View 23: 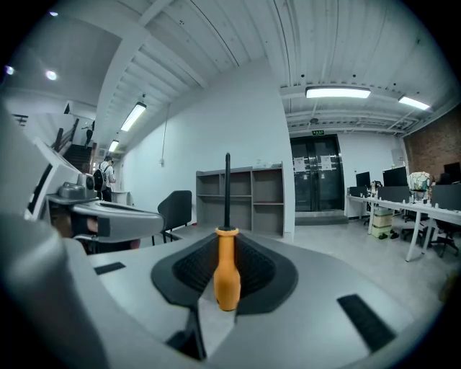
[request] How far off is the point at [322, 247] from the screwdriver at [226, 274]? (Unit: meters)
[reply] 2.40 metres
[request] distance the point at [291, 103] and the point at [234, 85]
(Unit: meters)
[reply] 1.51 metres
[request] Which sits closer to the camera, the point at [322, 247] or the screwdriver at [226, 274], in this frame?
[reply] The screwdriver at [226, 274]
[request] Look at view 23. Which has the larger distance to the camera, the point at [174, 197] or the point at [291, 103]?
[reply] The point at [291, 103]
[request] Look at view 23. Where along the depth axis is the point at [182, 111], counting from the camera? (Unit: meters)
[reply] 1.59 metres
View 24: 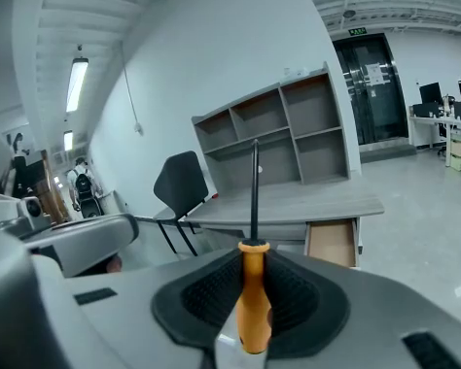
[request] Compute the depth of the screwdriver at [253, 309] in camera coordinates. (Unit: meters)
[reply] 0.10 metres
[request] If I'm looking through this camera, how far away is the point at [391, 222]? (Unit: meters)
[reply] 0.86 metres
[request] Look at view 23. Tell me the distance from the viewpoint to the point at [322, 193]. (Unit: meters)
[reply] 2.78 metres
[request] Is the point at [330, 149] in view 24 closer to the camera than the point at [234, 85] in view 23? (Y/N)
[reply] Y
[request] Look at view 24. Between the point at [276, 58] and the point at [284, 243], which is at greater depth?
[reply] The point at [284, 243]
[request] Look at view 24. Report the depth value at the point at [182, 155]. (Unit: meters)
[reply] 1.02 metres
